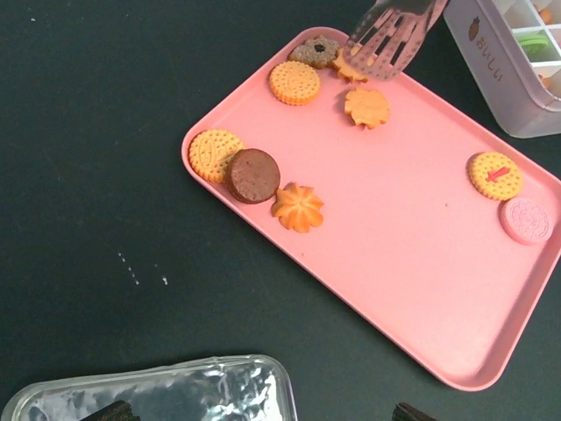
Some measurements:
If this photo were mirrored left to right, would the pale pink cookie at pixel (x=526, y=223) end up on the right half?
no

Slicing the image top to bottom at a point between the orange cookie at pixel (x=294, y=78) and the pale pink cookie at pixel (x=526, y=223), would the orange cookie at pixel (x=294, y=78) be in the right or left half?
left

